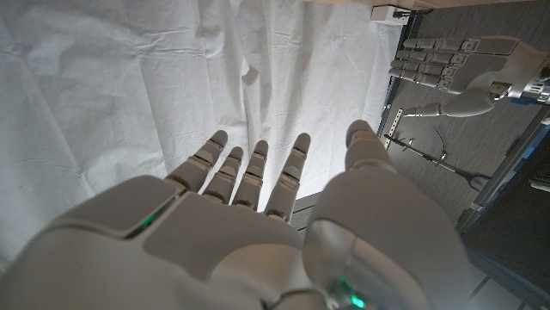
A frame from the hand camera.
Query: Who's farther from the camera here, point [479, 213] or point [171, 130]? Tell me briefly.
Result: The farther one is point [479, 213].
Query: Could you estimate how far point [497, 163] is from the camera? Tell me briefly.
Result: Around 1.397 meters.
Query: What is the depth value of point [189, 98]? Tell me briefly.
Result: Roughly 0.604 meters from the viewpoint.
